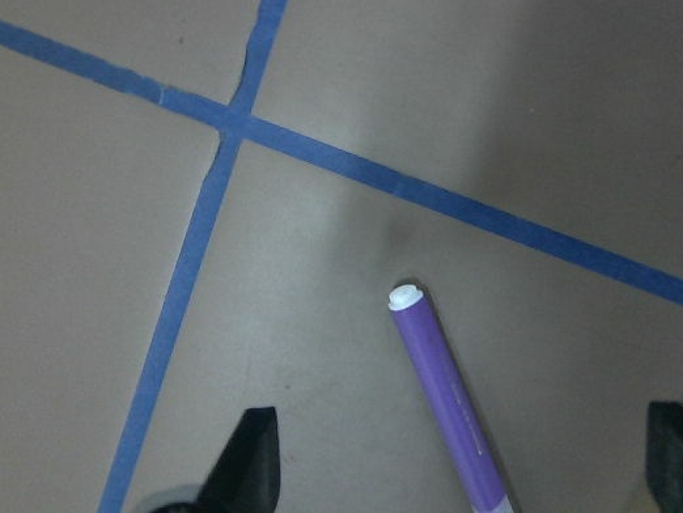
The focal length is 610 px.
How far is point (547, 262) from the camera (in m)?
0.25
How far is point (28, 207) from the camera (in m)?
0.25
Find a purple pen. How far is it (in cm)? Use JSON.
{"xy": [412, 313], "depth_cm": 24.0}
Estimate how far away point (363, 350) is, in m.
0.26
